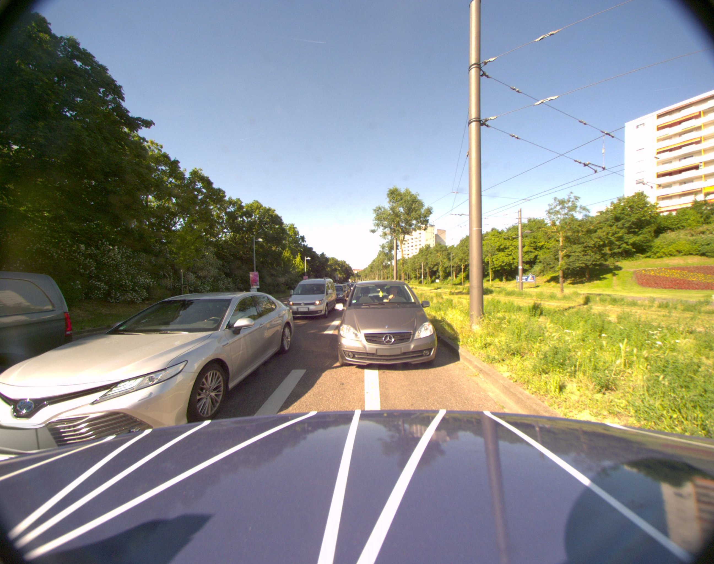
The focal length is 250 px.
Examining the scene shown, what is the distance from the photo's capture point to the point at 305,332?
8611mm

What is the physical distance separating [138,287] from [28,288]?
14.6 metres

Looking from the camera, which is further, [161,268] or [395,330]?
[161,268]

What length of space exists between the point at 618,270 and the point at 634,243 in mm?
4463

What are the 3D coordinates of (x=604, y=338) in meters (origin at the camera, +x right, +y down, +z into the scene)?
(5.23, 1.14, 5.32)

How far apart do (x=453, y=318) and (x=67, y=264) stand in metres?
19.4

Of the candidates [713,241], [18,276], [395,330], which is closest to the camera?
[395,330]

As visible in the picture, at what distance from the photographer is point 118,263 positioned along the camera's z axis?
49.3 feet

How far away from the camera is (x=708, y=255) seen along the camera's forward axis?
31.1 meters

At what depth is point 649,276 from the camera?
30473 millimetres

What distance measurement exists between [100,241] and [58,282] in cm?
479

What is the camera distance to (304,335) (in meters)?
8.28

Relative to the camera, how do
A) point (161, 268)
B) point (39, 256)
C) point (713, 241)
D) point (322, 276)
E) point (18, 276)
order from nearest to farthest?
point (18, 276)
point (39, 256)
point (161, 268)
point (713, 241)
point (322, 276)

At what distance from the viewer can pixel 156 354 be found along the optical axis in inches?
114

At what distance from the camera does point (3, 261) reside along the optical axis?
10.9 metres

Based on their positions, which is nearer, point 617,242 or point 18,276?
point 18,276

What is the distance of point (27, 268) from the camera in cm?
1187

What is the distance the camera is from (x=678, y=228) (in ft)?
119

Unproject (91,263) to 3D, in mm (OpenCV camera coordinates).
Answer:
(-14686, -1150, 13810)

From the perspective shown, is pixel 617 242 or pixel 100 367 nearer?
pixel 100 367

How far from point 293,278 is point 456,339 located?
4382 centimetres

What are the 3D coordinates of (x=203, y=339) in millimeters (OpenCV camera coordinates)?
(-2069, 732, 3357)

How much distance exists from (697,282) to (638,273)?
606 centimetres
